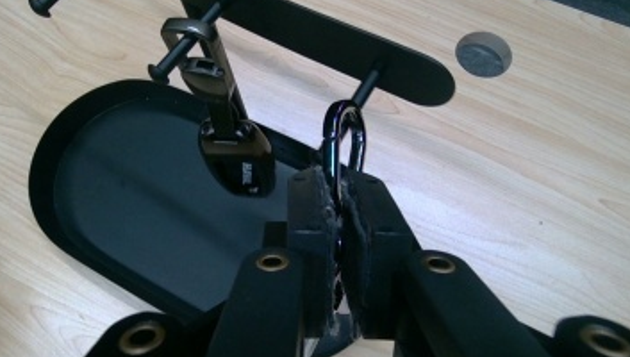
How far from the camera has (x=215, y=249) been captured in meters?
0.302

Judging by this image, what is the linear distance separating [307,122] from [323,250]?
26.7 centimetres

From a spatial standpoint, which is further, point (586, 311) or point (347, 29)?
point (586, 311)

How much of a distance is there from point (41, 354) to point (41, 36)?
294 millimetres

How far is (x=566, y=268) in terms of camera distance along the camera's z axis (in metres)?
0.294

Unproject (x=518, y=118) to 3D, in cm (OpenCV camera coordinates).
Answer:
(17.2, -5.1, 33.6)

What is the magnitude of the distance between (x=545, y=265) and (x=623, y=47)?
0.714 feet

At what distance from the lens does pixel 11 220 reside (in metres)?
0.313

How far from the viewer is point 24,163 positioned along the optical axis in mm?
328

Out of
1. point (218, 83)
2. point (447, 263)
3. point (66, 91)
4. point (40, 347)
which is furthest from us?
point (66, 91)

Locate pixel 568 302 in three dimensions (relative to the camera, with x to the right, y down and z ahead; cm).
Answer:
(18.5, 9.1, 28.6)

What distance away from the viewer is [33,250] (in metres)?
0.304

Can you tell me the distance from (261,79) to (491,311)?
323 mm

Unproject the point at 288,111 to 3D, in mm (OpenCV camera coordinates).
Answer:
(-24, -59, 343)

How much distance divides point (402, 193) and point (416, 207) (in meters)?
0.016

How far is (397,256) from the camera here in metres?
0.078

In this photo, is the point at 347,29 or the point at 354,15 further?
the point at 354,15

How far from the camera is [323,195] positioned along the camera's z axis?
0.095 m

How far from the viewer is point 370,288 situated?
80mm

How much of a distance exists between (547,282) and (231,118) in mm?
260

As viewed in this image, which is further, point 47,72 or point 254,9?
point 47,72

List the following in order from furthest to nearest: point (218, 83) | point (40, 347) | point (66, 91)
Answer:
point (66, 91) > point (40, 347) > point (218, 83)

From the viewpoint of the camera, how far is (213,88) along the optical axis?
0.159 meters
